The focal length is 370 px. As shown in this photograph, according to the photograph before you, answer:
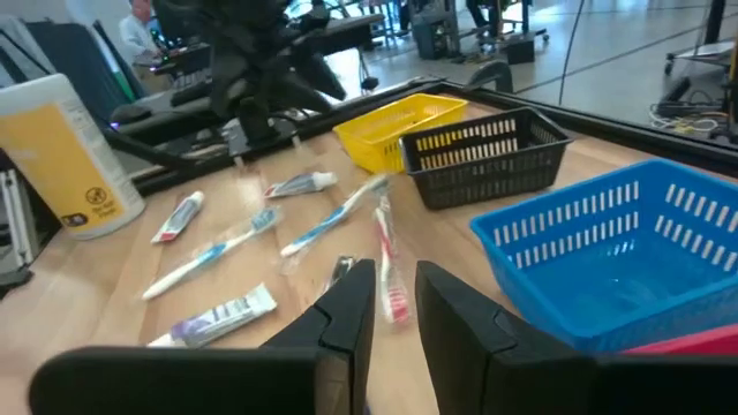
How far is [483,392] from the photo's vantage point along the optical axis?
65mm

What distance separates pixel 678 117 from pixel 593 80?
111.2cm

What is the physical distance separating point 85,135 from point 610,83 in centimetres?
350.6

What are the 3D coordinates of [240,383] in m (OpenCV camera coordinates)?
(-0.011, 0.016, 0.034)

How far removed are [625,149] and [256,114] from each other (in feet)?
1.79

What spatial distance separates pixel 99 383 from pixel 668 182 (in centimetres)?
32.6

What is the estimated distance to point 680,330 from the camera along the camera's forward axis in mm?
179

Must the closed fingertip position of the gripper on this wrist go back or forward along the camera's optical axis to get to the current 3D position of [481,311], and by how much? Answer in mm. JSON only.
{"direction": "back", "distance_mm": 36}

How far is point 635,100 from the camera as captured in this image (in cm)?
257.3

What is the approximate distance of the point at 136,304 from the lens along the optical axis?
37.3cm

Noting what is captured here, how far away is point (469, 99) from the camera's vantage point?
2.177 feet

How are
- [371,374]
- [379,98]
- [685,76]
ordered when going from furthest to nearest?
1. [685,76]
2. [379,98]
3. [371,374]

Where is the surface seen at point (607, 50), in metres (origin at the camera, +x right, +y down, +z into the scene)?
(2.419, -1.601, 3.711)

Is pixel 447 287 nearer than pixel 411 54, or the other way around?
pixel 447 287

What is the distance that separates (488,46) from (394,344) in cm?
516.6

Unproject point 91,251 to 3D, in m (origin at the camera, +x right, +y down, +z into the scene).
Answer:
(-0.371, 0.057, 0.503)

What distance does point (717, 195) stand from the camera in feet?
0.76

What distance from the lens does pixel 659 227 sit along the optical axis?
0.878ft

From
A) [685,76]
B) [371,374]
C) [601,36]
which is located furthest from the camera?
[601,36]

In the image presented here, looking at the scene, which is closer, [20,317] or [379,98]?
[20,317]

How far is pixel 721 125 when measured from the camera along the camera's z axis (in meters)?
1.95

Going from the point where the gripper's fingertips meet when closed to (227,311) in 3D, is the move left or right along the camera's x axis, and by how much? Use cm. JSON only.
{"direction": "left", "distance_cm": 12.3}

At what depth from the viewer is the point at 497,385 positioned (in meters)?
0.06

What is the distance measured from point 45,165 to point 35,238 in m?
0.14

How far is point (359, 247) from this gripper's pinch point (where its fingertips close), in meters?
0.26

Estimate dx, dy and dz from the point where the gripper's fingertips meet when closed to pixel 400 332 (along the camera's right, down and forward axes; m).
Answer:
(0.014, 0.069, 0.157)

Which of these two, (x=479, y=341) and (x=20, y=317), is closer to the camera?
(x=479, y=341)
